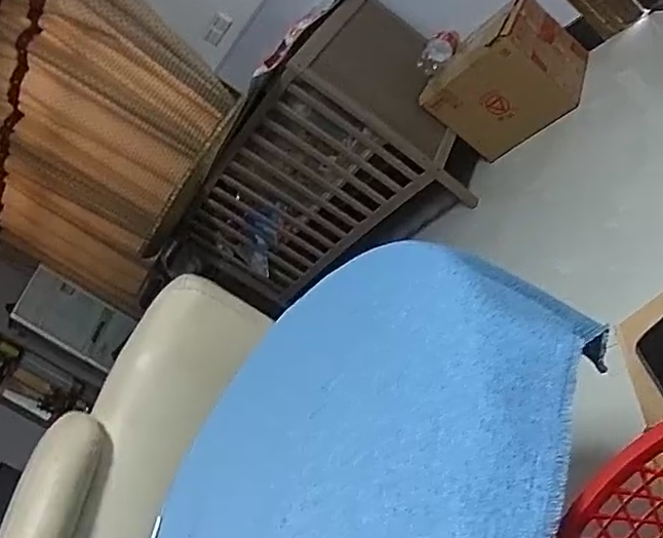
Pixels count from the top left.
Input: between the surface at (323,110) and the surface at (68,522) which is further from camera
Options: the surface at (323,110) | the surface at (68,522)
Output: the surface at (323,110)
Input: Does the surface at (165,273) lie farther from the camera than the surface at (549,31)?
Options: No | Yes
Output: Yes
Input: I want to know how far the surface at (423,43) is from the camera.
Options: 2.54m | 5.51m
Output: 2.54m
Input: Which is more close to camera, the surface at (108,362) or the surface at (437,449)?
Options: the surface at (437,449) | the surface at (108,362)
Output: the surface at (437,449)
